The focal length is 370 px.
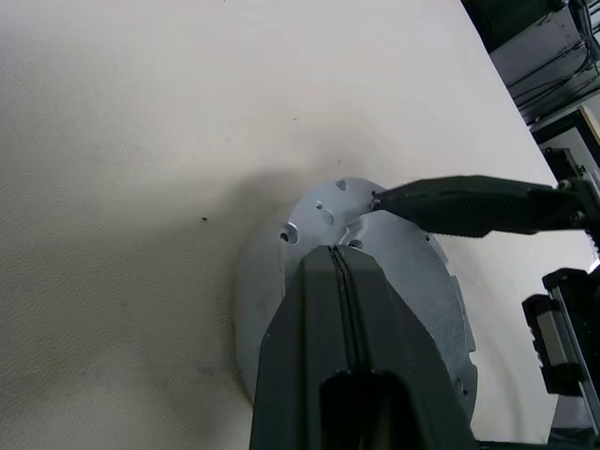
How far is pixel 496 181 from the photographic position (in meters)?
0.139

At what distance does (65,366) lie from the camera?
0.090 m

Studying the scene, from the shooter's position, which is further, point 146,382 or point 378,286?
point 146,382

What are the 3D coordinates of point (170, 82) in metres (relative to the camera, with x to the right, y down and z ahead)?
(-0.050, -0.055, 0.139)

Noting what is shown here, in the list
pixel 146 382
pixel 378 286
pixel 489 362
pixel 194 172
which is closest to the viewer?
pixel 378 286

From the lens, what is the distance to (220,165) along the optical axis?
143 millimetres

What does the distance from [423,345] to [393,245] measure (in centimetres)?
7.0

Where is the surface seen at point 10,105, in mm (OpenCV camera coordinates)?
(-80, -34, 100)

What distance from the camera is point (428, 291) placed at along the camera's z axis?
0.433ft

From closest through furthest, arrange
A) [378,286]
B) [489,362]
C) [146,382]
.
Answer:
[378,286], [146,382], [489,362]

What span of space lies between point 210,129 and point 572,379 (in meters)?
0.167

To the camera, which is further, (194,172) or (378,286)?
(194,172)

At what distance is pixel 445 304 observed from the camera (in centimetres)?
13.3

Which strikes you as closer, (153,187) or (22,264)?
(22,264)

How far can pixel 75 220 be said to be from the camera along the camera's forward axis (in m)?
0.101

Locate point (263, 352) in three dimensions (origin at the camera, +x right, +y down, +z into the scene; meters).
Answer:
(-0.007, 0.022, 0.066)

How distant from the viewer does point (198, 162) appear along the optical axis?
13.6cm

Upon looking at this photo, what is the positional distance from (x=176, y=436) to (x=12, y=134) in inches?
3.66

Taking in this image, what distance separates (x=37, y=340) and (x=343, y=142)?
0.534 feet

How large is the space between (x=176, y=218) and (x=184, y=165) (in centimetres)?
2.2

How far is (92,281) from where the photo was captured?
0.098m

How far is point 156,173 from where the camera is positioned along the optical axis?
4.84 inches

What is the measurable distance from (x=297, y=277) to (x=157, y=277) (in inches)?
1.96
